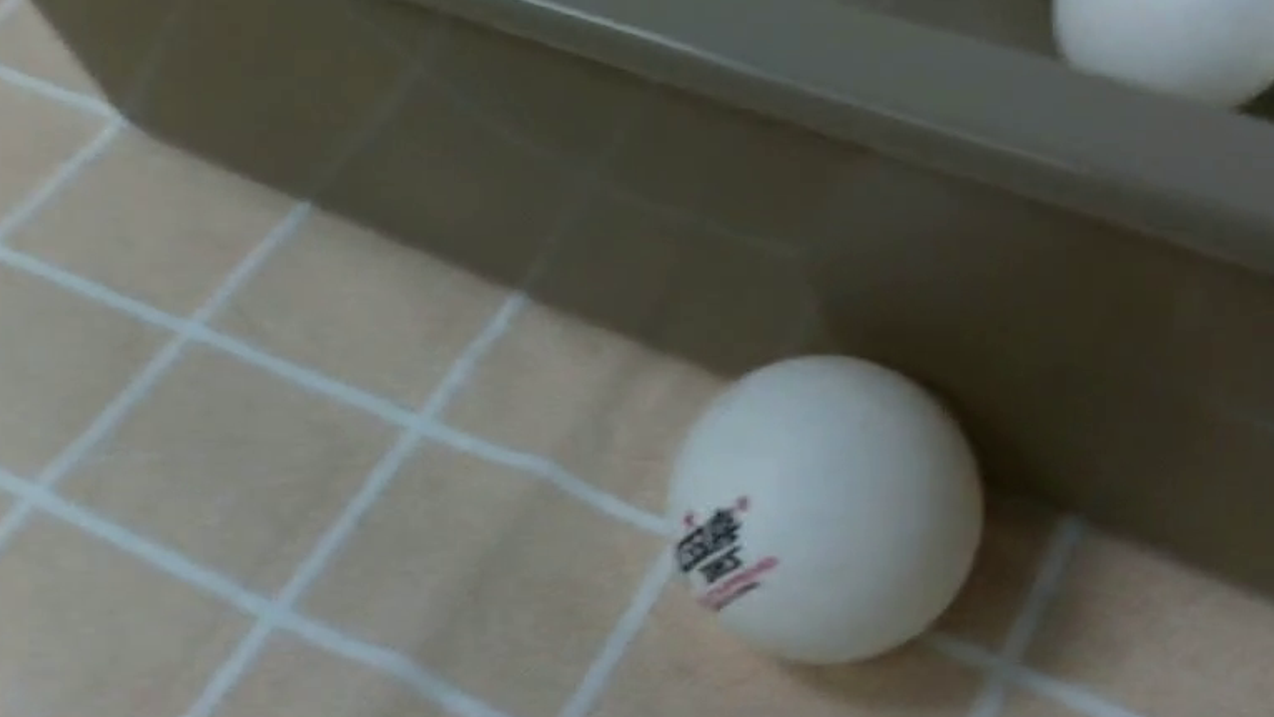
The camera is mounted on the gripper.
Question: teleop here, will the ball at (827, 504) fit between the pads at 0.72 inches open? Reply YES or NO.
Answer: NO

